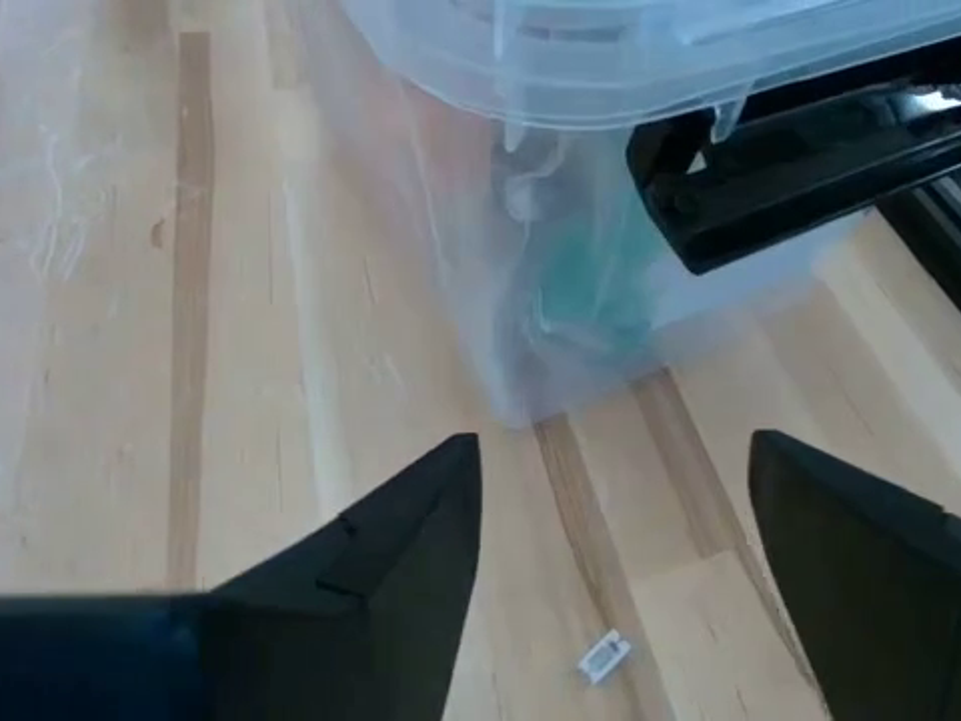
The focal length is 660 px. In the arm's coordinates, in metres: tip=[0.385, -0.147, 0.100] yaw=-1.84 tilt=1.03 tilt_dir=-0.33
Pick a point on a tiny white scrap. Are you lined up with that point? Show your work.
Tiny white scrap: pixel (601, 655)
Where the gripper would land, going straight down: (554, 646)
Gap right in the image ≈ 0.013 m
Gap up in the image ≈ -0.003 m
Image right, in the arm's axes = (cos(yaw), sin(yaw)) = (cos(-1.84), sin(-1.84)) = (-0.266, -0.964)
Image up, in the arm's axes = (-sin(yaw), cos(yaw)) = (0.964, -0.266)
Move = gap right × image right + gap up × image up = 0.013 × (-0.266, -0.964) + (-0.003) × (0.964, -0.266) = (-0.006, -0.012) m
Goal = tip + move = (0.385, -0.147) + (-0.006, -0.012) = (0.379, -0.159) m
Length of the move = √((-0.006)² + (-0.012)²) = 0.013 m
Lined up (within 0.02 m)? 0.013 < 0.02, so yes
